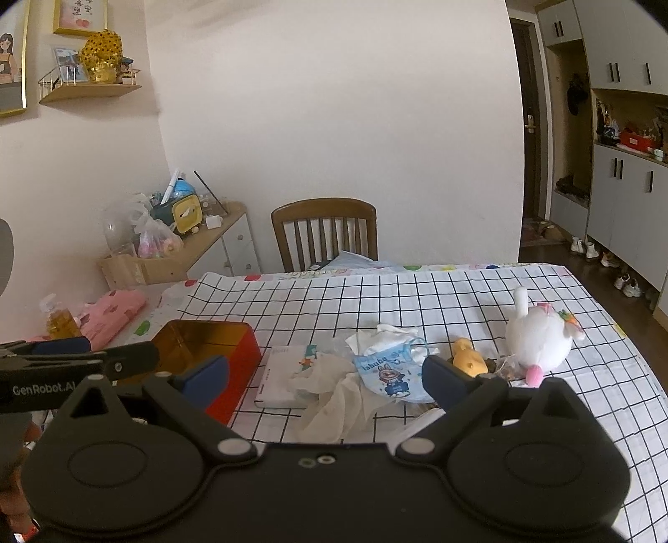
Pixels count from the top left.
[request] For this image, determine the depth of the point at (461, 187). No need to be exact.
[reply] Approx. 48 in.
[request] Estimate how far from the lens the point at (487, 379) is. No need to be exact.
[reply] Approx. 3 in.
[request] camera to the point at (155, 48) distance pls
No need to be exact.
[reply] Approx. 38 in.
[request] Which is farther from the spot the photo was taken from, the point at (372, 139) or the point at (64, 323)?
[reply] The point at (372, 139).
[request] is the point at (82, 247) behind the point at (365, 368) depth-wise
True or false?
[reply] True.
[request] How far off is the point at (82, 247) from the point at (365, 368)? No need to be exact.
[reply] Approx. 37 in.
